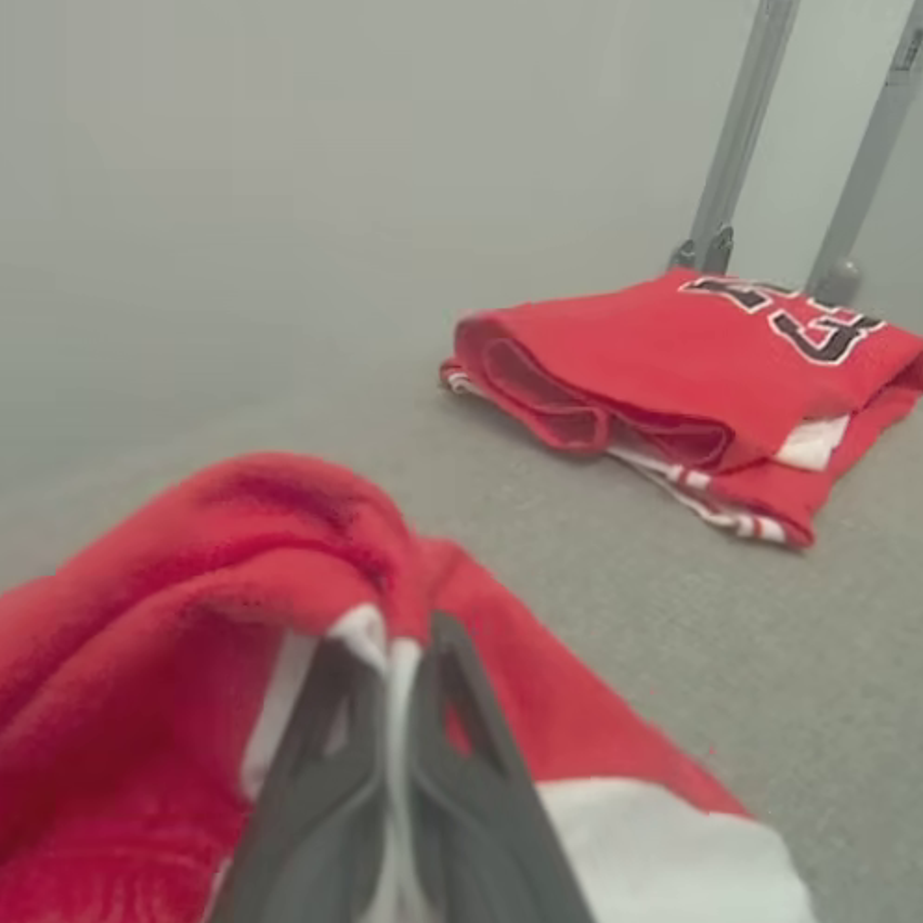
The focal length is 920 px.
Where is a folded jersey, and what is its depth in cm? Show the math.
Position in the image: (691, 372)
Edge pixels: (490, 310), (867, 450)
Size in the image = √((867 - 490)² + (450 - 310)²) = 402 px
True size ≈ 17.7 cm
Distance = focal length × true size / size in the image = 920 × 17.7 / 402 = 40.5 cm
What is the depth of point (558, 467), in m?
0.361
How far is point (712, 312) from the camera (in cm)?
43.2
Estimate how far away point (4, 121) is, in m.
0.488
